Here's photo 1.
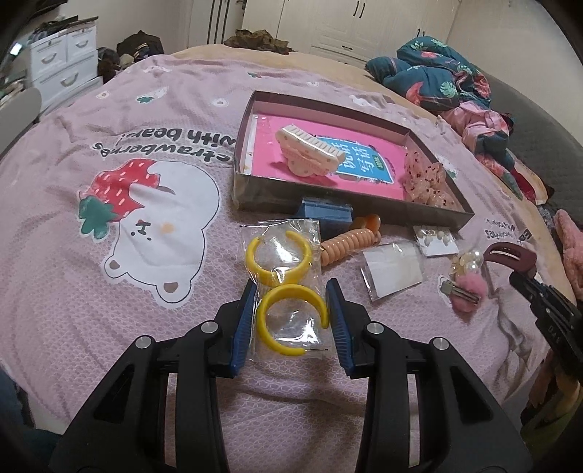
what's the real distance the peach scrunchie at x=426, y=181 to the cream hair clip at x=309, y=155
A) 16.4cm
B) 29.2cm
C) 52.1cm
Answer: A)
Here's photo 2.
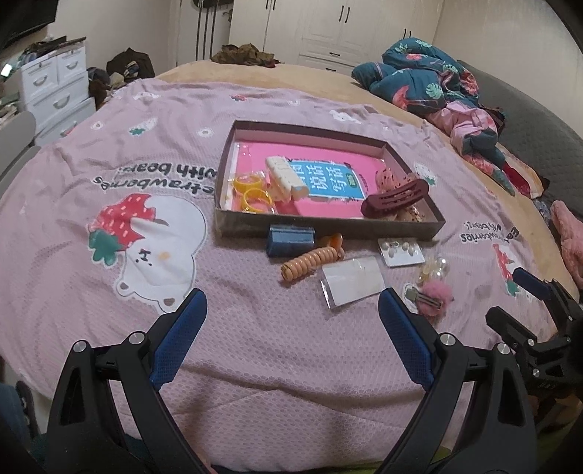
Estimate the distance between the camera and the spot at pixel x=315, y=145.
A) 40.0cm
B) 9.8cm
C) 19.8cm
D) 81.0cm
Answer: A)
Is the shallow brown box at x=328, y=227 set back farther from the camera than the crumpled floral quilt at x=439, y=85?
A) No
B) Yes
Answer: A)
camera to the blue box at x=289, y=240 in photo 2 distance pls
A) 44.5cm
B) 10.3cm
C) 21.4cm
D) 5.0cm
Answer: C)
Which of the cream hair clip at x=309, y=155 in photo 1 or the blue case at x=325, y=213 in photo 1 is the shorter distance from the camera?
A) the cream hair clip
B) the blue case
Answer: B)
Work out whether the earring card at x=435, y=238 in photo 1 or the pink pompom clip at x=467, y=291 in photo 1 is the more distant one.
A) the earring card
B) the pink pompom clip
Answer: A)
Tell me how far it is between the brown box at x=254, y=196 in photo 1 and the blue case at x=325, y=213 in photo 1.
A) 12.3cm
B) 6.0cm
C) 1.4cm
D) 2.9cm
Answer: B)
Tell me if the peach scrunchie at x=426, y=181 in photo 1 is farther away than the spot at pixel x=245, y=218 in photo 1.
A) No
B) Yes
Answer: B)
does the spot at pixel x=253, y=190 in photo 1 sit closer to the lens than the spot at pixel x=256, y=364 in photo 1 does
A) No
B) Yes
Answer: A)
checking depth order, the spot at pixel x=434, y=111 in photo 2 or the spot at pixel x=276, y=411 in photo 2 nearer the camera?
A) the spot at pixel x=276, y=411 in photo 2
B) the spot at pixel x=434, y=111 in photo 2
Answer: A)
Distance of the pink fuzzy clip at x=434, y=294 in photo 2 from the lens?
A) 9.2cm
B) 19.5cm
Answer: B)
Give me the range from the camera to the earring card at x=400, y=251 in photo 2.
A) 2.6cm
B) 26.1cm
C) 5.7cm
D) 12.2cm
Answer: B)
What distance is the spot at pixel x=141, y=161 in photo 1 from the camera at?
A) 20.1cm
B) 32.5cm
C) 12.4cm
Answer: A)
